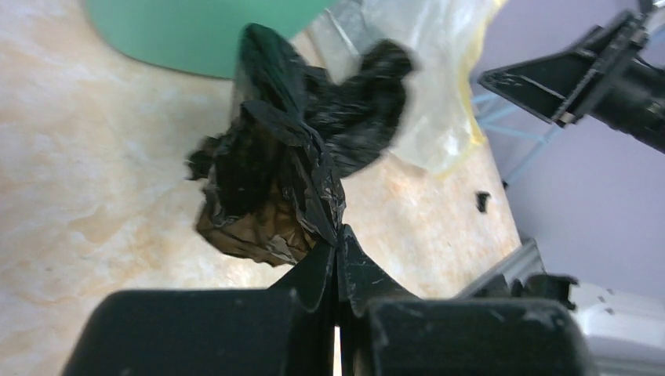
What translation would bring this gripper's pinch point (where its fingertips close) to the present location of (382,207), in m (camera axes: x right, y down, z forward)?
(0.067, 0.010, 0.369)

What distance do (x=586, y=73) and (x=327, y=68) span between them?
32.3 centimetres

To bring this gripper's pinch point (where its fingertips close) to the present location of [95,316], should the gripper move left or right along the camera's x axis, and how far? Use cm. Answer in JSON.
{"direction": "left", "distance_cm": 2.4}

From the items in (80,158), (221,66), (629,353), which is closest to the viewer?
(80,158)

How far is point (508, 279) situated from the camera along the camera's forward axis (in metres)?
0.71

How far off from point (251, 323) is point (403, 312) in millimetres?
14

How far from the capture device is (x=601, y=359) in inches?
27.98

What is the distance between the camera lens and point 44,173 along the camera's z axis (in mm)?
273

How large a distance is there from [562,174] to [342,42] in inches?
23.21

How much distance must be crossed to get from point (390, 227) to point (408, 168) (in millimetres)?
121

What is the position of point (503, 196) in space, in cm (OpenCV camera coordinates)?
(38.7, 1.9, 78.9)

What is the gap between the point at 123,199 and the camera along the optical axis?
30.4 cm

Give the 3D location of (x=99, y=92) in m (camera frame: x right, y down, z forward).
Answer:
(-0.222, -0.088, 0.311)

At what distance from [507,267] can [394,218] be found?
1.156ft

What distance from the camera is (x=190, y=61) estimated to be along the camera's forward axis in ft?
1.13

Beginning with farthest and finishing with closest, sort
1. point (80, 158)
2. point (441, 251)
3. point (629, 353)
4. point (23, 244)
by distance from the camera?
point (629, 353) → point (441, 251) → point (80, 158) → point (23, 244)

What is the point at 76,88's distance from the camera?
30.0cm

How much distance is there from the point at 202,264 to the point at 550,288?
499mm

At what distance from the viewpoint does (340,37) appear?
0.50 m

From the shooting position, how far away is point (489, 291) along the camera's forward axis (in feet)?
2.07

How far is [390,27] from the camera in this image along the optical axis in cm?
48.6

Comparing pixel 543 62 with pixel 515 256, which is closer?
pixel 543 62

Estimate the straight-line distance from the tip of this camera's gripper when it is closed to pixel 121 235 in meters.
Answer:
0.24

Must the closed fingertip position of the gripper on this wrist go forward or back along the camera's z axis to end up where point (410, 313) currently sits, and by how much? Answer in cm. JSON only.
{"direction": "back", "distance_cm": 11.7}

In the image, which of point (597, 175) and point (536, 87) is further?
point (597, 175)

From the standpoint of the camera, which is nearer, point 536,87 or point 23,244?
point 23,244

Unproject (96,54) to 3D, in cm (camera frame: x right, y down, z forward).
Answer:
(-22.8, -12.7, 31.7)
